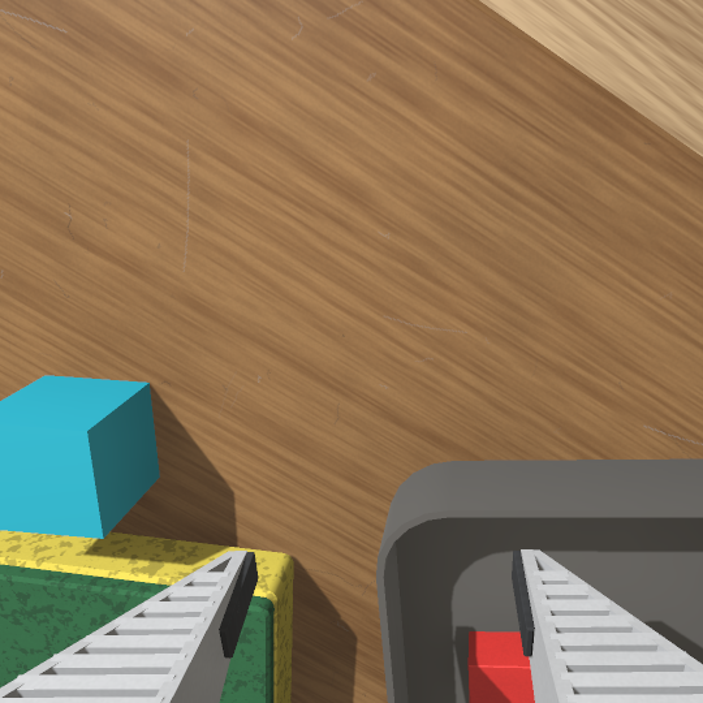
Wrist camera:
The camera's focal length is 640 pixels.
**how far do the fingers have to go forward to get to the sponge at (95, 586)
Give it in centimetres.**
3.7 cm more.

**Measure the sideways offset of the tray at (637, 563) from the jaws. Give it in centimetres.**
It's 7.4 cm to the right.

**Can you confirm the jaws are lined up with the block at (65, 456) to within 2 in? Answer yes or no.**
no

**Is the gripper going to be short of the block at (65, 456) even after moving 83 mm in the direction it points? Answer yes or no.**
no

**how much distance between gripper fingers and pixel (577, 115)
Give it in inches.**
Looks like 4.6 in.

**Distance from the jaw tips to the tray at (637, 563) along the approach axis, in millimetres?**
Around 48 mm forward.

